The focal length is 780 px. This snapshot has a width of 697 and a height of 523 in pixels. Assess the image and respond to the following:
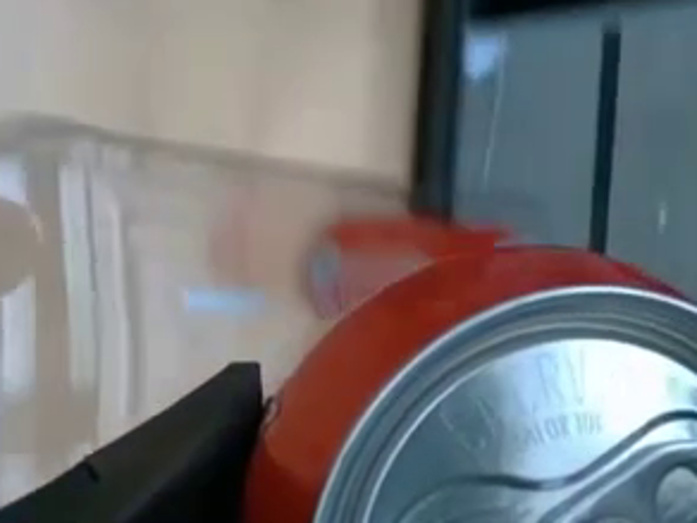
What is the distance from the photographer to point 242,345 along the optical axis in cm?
39.5

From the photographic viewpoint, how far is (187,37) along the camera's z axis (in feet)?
1.19

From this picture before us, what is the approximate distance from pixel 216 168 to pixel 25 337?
0.364ft

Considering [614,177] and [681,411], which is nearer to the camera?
[681,411]

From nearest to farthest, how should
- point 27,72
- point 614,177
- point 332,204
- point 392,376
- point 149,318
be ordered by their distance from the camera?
point 392,376 < point 27,72 < point 149,318 < point 332,204 < point 614,177

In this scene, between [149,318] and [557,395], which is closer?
[557,395]

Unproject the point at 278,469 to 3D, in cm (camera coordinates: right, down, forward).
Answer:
(-0.7, 2.1, 7.9)

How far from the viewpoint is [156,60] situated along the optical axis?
0.36 metres

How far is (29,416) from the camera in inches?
13.56

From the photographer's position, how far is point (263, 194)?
393 mm

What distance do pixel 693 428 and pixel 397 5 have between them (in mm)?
384

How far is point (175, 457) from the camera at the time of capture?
76mm

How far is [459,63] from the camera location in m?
0.44

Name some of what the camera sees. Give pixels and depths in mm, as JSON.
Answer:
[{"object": "red can", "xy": [526, 488], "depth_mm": 72}]

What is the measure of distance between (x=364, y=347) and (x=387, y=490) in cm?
1.5

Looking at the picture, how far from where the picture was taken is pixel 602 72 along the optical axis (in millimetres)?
1781

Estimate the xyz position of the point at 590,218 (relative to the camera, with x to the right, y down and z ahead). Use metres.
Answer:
(0.587, -0.104, 1.813)
